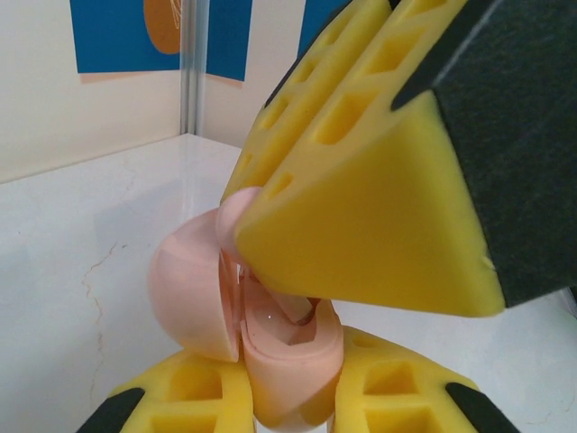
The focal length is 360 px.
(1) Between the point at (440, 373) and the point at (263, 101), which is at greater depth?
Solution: the point at (263, 101)
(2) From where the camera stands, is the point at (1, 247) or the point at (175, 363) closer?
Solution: the point at (175, 363)
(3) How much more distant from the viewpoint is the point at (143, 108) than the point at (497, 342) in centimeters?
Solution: 35.8 centimetres
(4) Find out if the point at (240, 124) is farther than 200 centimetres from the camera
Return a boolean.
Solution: false
